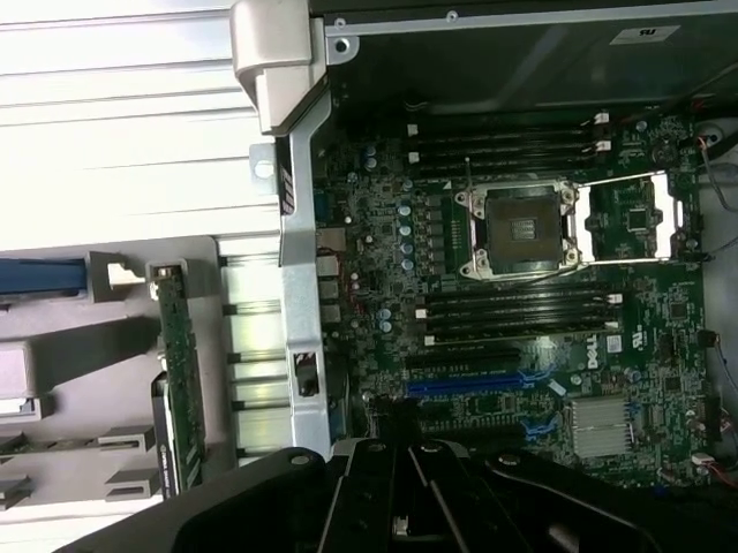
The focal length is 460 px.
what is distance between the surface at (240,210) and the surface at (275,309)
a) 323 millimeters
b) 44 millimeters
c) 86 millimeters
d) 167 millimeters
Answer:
c
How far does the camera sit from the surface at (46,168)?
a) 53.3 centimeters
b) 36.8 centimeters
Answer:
b
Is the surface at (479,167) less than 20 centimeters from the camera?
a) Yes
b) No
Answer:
b
